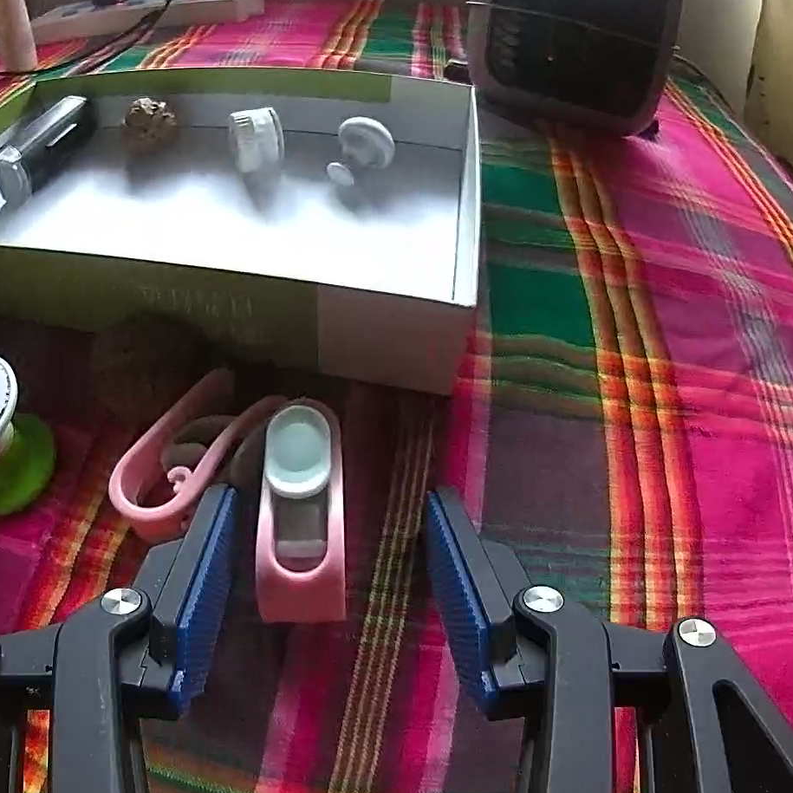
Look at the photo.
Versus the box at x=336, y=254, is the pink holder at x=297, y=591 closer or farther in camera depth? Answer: closer
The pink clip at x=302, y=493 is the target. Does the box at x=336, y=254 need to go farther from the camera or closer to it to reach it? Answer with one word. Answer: closer
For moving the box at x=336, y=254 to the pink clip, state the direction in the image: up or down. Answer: down
